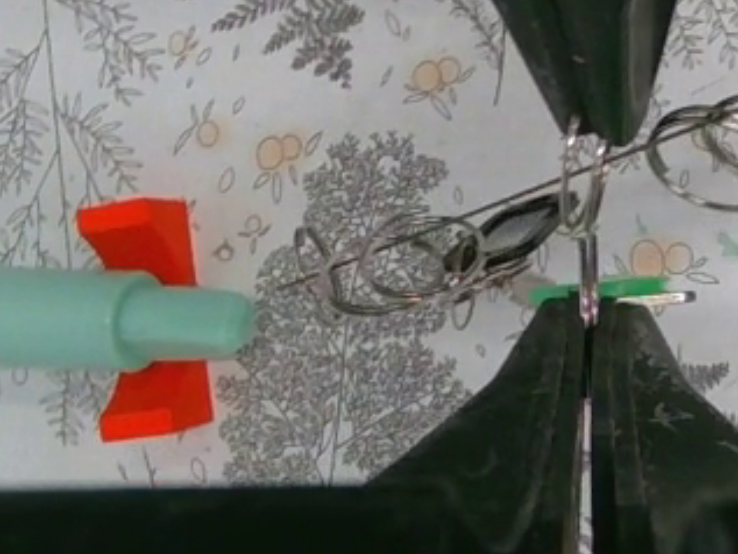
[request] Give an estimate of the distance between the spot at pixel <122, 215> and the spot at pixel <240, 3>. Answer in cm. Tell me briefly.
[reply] Just about 8.2 centimeters.
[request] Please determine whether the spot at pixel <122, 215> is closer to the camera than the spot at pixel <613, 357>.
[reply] No
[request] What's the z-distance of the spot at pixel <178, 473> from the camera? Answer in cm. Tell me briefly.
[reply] About 36.7 centimeters.
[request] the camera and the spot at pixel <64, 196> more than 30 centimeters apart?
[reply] Yes
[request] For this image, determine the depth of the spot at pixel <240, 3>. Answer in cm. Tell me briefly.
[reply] About 35.7 centimeters.
